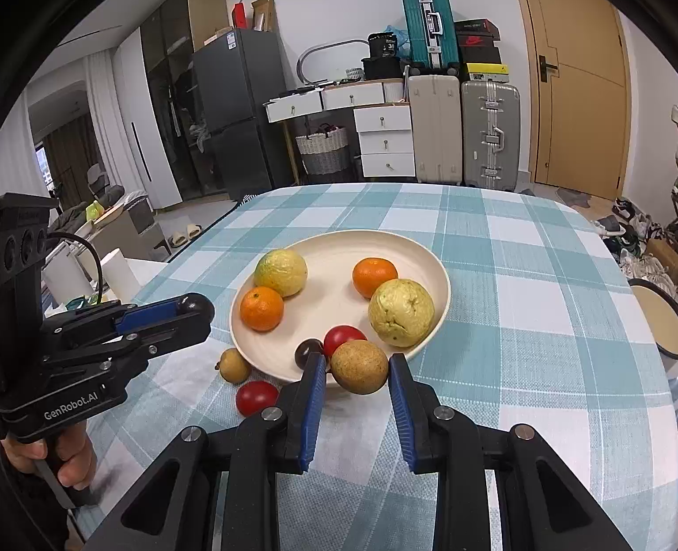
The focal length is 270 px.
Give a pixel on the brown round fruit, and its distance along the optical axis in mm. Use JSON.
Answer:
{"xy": [360, 366], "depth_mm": 111}

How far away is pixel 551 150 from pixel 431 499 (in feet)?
8.165

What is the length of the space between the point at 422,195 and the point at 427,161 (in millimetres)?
1338

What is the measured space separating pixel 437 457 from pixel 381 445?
108mm

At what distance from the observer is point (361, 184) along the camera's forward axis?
0.550 m

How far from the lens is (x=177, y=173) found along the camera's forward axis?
7.852 ft

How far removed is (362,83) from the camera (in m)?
1.373

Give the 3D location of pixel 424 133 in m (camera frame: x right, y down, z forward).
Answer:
(0.519, -0.900, 1.469)

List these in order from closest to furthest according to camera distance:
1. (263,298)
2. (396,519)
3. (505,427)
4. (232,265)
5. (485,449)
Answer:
(485,449)
(396,519)
(505,427)
(263,298)
(232,265)

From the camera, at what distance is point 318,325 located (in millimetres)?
247

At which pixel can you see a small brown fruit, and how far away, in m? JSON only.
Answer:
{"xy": [234, 366], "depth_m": 0.198}

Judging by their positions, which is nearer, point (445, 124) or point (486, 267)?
point (486, 267)

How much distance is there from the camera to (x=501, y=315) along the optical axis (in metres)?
0.214

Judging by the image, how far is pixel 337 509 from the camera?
0.118m

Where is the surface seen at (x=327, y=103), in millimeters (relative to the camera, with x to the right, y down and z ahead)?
(-89, -1132, 1512)

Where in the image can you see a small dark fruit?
(309, 352)

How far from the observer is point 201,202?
254.2cm

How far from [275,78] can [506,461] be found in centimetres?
239.5

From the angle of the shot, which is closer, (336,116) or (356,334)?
(356,334)

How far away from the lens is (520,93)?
1356mm
